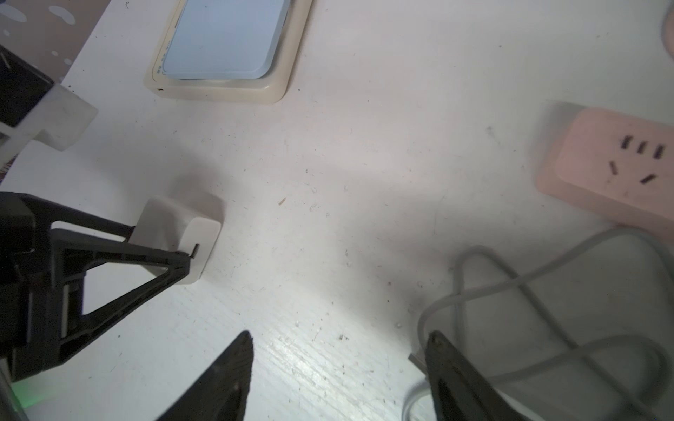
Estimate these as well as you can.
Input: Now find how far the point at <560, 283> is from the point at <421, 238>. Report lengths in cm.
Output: 8.1 centimeters
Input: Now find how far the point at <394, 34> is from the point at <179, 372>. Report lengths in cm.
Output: 32.5 centimeters
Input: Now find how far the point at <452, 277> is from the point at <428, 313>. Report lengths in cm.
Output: 2.7 centimeters
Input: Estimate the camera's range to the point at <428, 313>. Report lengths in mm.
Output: 154 millimeters
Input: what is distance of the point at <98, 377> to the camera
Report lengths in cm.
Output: 21.6 centimeters
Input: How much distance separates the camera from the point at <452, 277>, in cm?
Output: 15.5 centimeters
